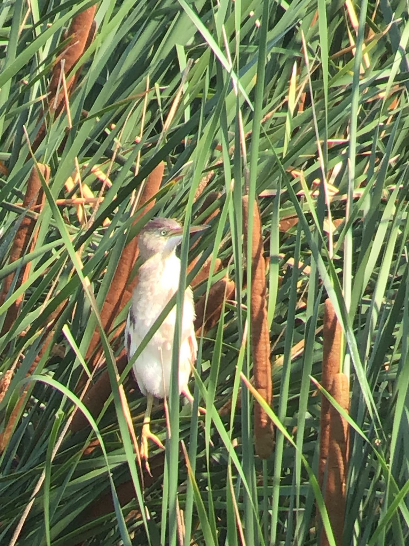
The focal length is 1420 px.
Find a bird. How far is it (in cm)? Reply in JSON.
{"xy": [151, 309], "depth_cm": 155.4}
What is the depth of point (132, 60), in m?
1.362
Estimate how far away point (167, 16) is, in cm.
138.1
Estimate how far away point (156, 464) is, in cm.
131.4
